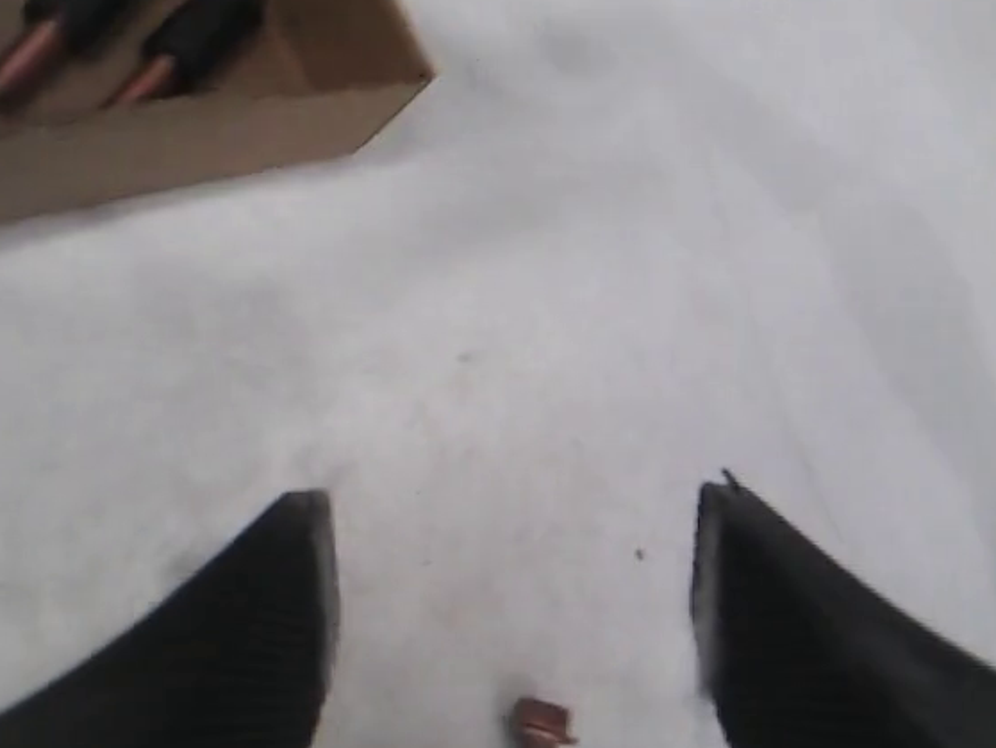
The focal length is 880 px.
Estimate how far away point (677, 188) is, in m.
0.410
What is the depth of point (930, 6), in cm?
58.5
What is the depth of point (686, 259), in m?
0.392
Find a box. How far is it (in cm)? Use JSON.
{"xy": [166, 140], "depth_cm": 21.8}
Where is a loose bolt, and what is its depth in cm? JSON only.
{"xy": [539, 729], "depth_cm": 25.1}
